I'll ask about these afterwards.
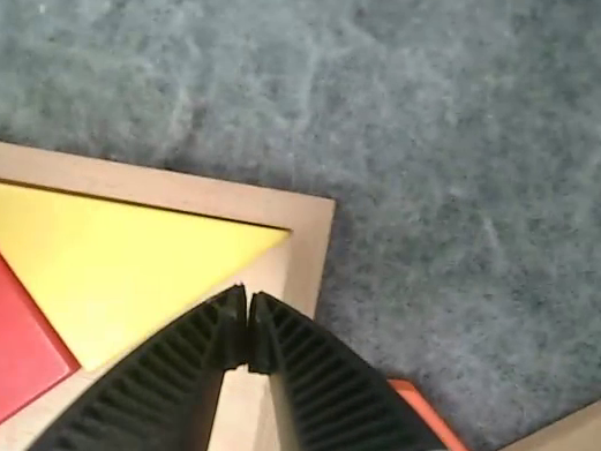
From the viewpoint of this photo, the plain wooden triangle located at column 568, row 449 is 163 mm away.
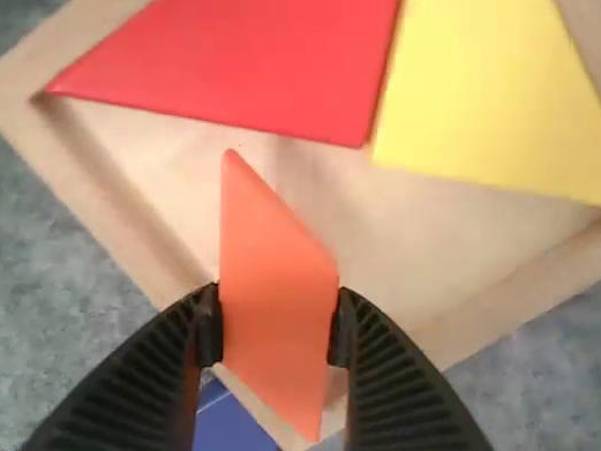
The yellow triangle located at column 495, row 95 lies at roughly 115 mm from the camera.
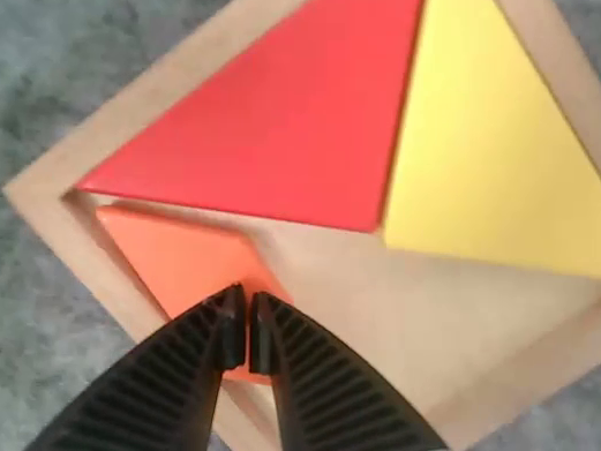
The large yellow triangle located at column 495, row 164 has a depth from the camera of 122 mm.
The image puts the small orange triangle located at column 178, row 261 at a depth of 126 mm.
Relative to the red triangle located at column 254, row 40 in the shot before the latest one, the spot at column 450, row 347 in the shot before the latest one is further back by 30 mm.
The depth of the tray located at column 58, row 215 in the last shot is 117 mm.
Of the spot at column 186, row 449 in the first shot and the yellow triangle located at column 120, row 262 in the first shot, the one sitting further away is the yellow triangle located at column 120, row 262 in the first shot.
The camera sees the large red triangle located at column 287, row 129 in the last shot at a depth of 118 mm.
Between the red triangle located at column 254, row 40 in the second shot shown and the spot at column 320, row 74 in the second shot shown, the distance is 16 mm.
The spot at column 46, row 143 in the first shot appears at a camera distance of 151 mm.
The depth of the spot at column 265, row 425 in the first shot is 162 mm.
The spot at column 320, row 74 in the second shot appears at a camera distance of 114 mm.
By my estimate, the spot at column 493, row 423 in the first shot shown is 170 mm from the camera.
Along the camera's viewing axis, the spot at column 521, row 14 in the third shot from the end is 150 mm out.
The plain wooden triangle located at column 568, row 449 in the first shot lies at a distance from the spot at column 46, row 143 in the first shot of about 180 mm.
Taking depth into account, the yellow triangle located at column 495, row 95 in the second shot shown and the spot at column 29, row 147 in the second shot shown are 103 mm apart.
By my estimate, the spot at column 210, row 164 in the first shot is 153 mm from the camera.
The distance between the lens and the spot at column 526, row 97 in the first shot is 154 mm.
